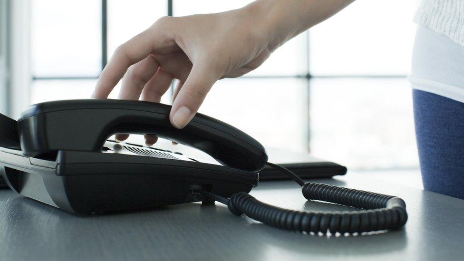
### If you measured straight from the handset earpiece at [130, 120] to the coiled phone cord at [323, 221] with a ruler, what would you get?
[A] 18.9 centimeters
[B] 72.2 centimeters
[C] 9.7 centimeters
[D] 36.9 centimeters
A

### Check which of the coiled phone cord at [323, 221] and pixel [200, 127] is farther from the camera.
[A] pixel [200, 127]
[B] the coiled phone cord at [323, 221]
A

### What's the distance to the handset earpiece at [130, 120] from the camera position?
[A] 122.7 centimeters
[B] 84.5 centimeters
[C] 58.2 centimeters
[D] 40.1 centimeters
C

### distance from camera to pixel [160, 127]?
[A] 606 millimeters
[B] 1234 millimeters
A

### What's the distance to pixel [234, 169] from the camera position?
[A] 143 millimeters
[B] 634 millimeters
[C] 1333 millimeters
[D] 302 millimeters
B

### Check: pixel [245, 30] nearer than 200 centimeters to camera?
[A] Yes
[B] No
A

